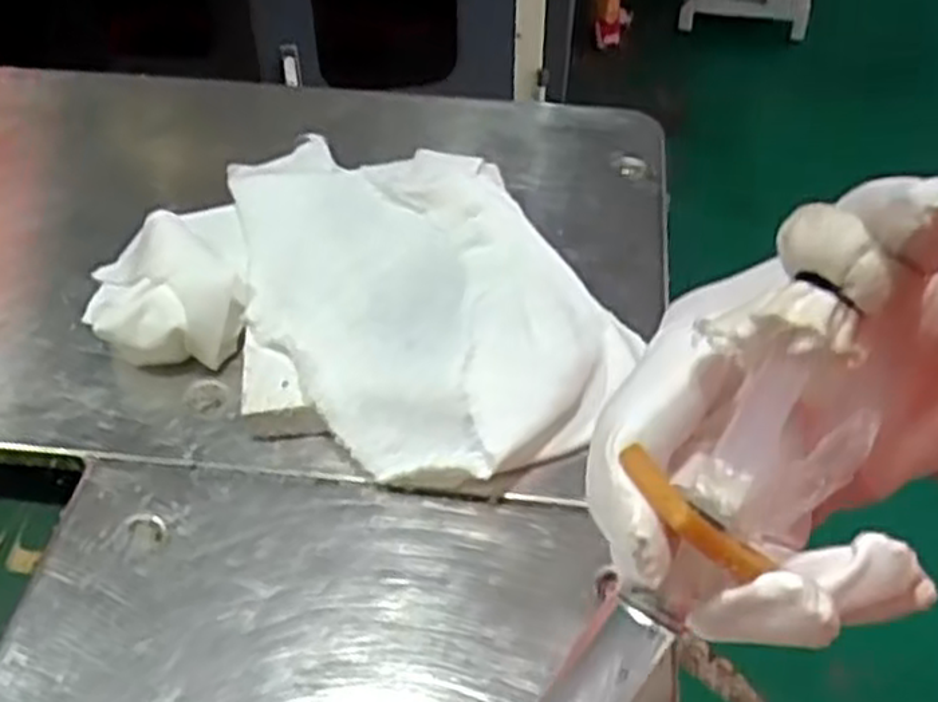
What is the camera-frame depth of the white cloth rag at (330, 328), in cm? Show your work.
Edges: (145, 218), (593, 427)
True size across the line of sight ≈ 22.9 cm
Apparent size = √((593 − 145)² + (427 − 218)²) = 494 px
Focal length ≈ 970 px
Distance from the camera = focal length × true size ÷ apparent size = 970 × 22.9 ÷ 494 = 45.0 cm
